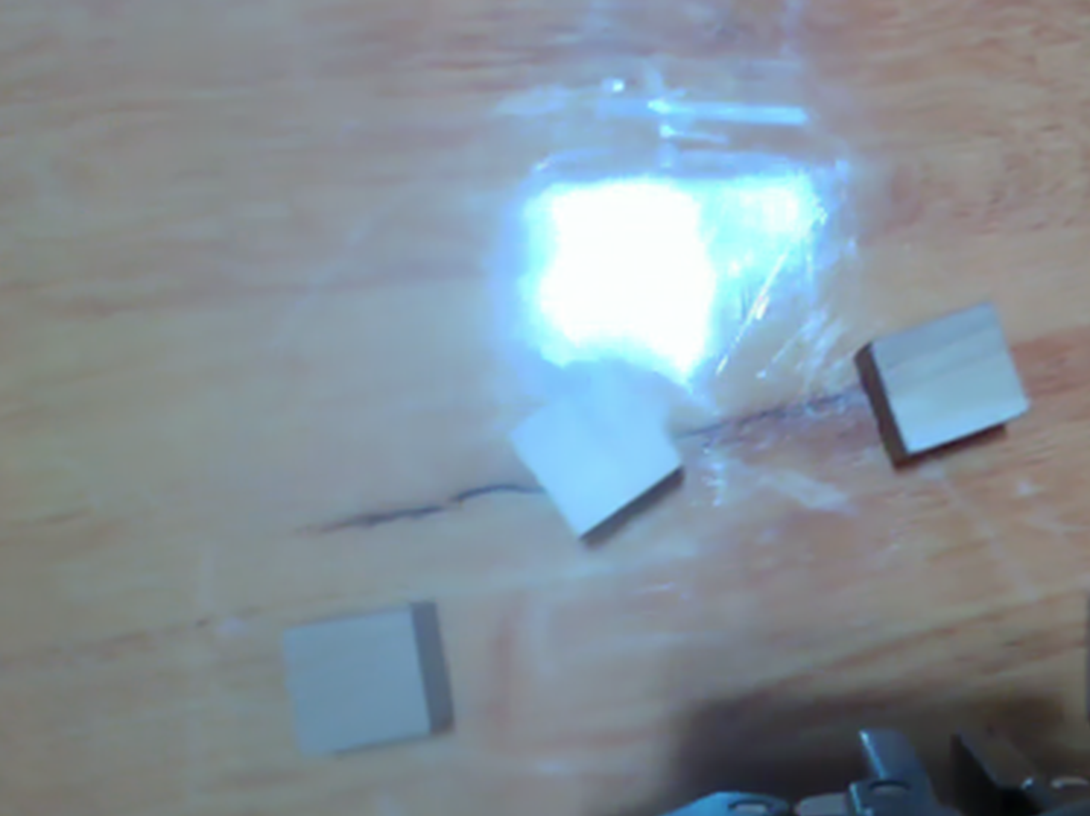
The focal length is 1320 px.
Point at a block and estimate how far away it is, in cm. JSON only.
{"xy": [363, 662], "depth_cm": 29.7}
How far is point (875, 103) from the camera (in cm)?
33.3
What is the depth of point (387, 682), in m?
0.297
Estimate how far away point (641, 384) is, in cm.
33.1
